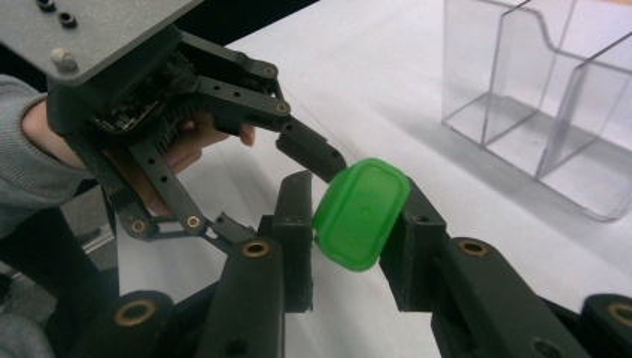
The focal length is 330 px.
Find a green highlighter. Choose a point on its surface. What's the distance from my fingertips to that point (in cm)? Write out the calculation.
Where the fingertips would meet: pixel (341, 197), depth ≈ 11.2 cm
Green highlighter: pixel (362, 202), depth ≈ 7.9 cm
Ahead = object depth − fingertip depth = 7.9 − 11.2 = -3.3 cm
Right of the fingertips ≈ 0.3 cm
Down from the fingertips ≈ -0.1 cm
Total distance = √(ahead² + right² + down²) = √((-3.3)² + 0.3² + (-0.1)²) = 3.3 cm
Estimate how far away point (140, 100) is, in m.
0.152
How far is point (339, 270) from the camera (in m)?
0.199
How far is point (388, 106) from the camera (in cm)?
29.3
